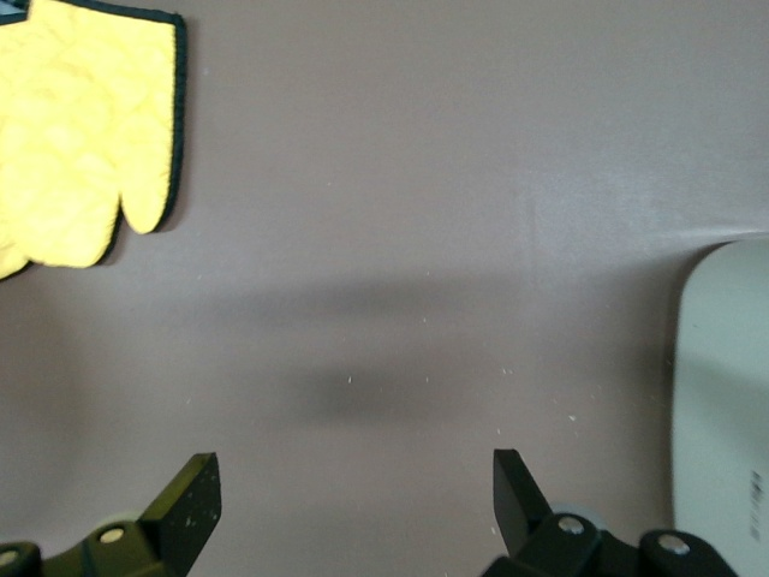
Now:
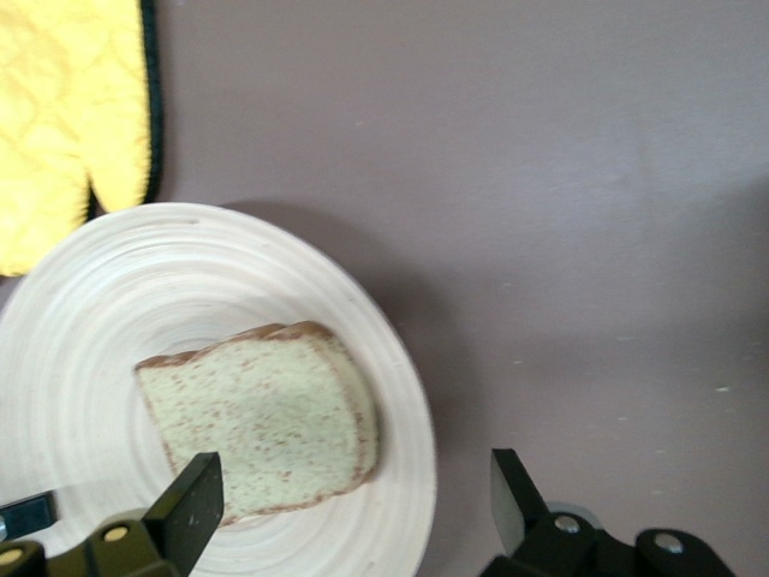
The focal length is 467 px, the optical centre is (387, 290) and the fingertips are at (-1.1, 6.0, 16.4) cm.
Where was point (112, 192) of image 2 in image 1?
[136, 212]
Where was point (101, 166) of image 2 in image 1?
[130, 190]
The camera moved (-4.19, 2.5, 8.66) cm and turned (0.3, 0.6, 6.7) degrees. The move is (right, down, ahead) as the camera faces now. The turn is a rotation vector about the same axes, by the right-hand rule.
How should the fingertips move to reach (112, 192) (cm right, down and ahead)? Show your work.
Same point in image 1: (136, 212)
Lens distortion: small
With the camera's turn undone = (136, 212) rotated by (-0.3, -0.6, -6.7) degrees = (123, 244)
Disparity in y = 244 − 192 = 52 px
Pixels from centre = 244 − 290 = -46 px
Depth = (focal length × move down − pixels from centre × move ahead) / disparity = (467 × 2.5 − (-46) × 8.66) / 52 = (1167.5 − (-398.36)) / 52 = 1565.86 / 52 = 30.1 cm
Right of the camera ≈ -17.9 cm
Down from the camera ≈ -6.4 cm
From the fingertips = (right, down, depth) − fingertips = (-17.9, -6.4, 30.1) − (-1.1, 6.0, 16.4) = (-16.8, -12.4, 13.7) cm
If I closed now, would that point be between the fingertips? no
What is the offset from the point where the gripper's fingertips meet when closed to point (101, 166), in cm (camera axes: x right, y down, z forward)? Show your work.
Same point in image 1: (130, 190)
Lens distortion: small
With the camera's turn undone = (130, 190) rotated by (-0.3, -0.6, -6.7) degrees = (114, 223)
Disparity in y = 223 − 166 = 57 px
Pixels from centre = 223 − 290 = -67 px
Depth = (focal length × move down − pixels from centre × move ahead) / disparity = (467 × 2.5 − (-67) × 8.66) / 57 = (1167.5 − (-580.22)) / 57 = 1747.72 / 57 = 30.7 cm
Right of the camera ≈ -19.0 cm
Down from the camera ≈ -8.3 cm
From the fingertips = (right, down, depth) − fingertips = (-19.0, -8.3, 30.7) − (-1.1, 6.0, 16.4) = (-17.9, -14.3, 14.3) cm
If I closed now, would that point be between the fingertips? no
